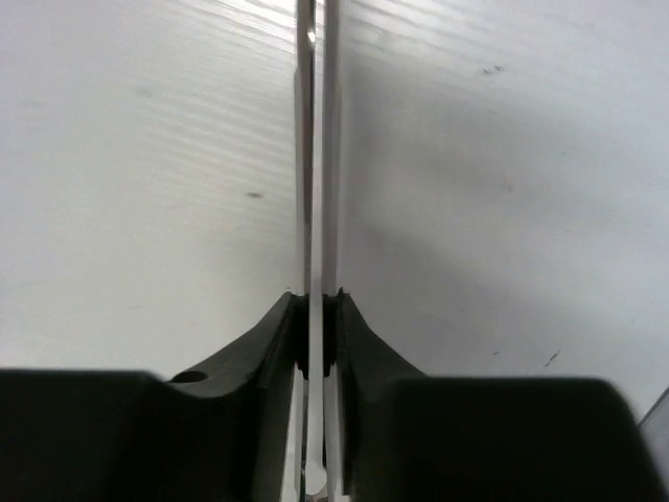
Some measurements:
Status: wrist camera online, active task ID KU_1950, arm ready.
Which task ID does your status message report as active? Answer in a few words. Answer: KU_1950
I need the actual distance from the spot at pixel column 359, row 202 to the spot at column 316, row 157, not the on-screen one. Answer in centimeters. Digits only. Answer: 2.2
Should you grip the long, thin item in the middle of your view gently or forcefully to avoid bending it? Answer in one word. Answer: Gently
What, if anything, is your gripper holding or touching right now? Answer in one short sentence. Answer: The gripper is holding a long, thin, silvery-grey object between its black fingers.
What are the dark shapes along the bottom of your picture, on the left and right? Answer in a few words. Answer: Black gripper fingers
